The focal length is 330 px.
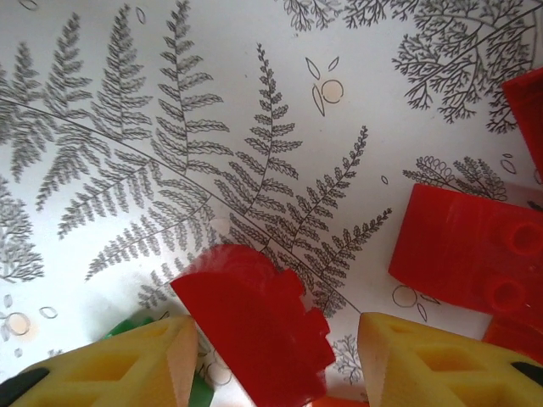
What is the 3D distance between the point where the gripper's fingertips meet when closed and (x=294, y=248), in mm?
30

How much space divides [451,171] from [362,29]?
0.177 ft

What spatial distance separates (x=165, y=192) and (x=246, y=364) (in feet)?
0.202

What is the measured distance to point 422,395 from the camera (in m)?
0.057

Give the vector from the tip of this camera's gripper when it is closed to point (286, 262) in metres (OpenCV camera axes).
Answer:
(0.003, -0.015, 0.022)

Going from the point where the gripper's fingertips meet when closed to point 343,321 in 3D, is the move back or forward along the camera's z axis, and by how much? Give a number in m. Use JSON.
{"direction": "forward", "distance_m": 0.023}

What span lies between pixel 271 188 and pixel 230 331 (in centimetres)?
4.8

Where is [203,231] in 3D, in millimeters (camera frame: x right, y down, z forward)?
(-25, 10, 116)

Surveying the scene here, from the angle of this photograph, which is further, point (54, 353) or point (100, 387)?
point (54, 353)

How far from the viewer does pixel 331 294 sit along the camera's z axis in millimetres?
115

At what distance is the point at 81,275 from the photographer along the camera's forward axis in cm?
12.1

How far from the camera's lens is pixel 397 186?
0.358ft

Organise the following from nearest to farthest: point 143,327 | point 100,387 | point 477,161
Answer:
1. point 100,387
2. point 143,327
3. point 477,161

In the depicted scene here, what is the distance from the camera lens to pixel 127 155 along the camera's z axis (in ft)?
0.376

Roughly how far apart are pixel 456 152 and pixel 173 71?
0.318 ft

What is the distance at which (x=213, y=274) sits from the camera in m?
0.086

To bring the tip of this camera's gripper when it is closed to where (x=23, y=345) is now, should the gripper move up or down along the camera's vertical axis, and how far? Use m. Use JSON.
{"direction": "down", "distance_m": 0.019}

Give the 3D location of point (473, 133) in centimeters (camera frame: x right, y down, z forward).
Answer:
(6.4, -2.2, 10.6)

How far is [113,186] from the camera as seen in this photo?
0.116 metres

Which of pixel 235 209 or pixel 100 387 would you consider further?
pixel 235 209

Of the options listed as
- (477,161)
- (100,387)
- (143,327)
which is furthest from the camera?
(477,161)

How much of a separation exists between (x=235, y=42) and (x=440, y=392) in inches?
4.21

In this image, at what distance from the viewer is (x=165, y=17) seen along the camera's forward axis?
108 mm

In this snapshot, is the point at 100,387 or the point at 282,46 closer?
the point at 100,387

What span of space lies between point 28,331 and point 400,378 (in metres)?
0.134

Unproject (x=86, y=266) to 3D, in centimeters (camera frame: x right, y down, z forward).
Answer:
(-6.9, 2.3, 12.1)

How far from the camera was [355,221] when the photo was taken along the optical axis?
0.366ft
